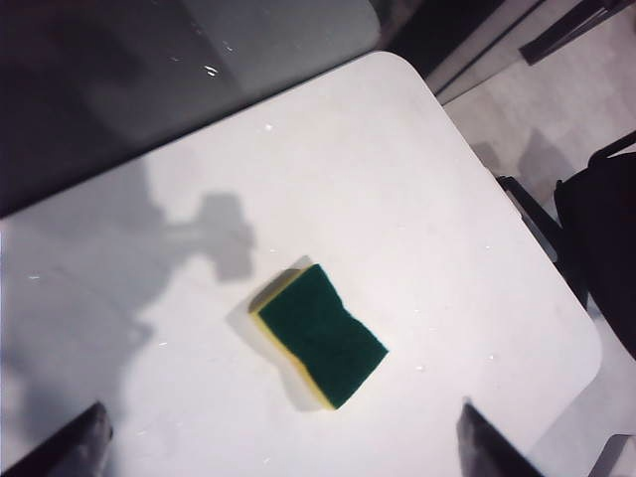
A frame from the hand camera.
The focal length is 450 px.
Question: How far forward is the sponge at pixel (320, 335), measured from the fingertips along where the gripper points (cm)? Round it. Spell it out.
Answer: Twenty-three centimetres

